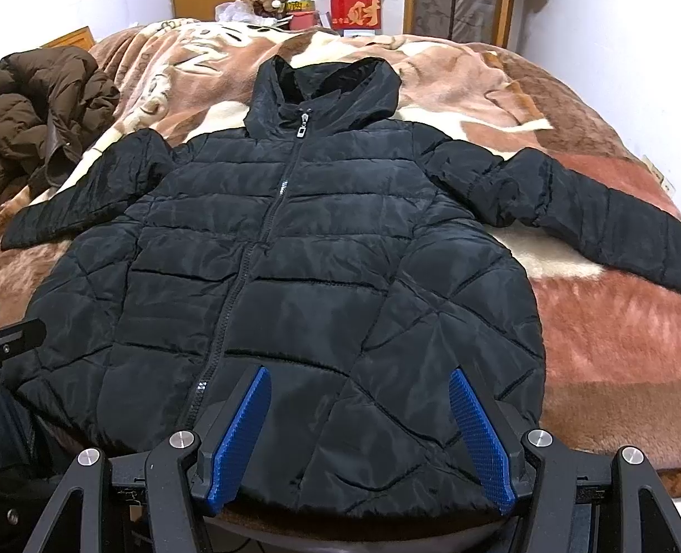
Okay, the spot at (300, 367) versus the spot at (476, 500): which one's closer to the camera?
the spot at (476, 500)
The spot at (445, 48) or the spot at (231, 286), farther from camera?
the spot at (445, 48)
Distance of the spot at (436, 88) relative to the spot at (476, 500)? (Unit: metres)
0.765 m
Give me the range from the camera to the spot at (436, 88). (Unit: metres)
0.664 m
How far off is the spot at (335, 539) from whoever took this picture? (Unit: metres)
0.199 m
